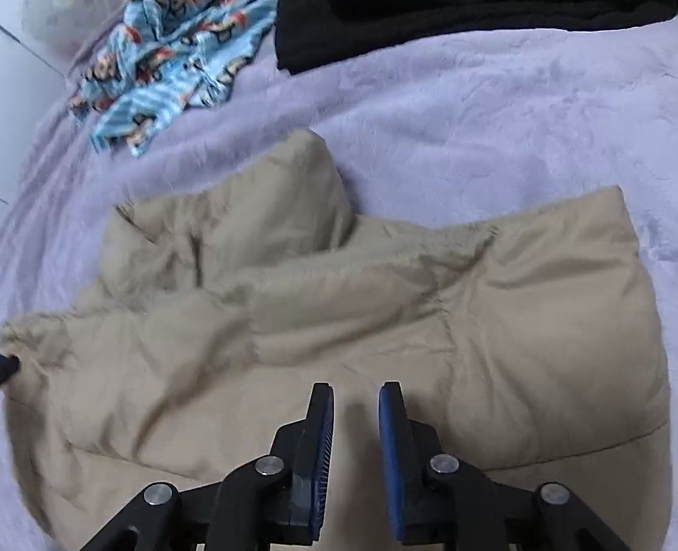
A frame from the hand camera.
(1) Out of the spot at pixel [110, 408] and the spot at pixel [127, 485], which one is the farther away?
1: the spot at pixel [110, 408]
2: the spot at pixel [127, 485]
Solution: 1
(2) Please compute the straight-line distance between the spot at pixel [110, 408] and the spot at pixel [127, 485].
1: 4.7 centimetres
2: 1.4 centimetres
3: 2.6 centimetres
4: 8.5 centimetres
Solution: 1
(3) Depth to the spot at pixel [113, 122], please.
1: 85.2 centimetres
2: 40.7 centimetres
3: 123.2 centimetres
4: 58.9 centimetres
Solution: 2
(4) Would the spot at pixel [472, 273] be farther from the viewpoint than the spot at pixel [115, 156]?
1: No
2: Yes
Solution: 1
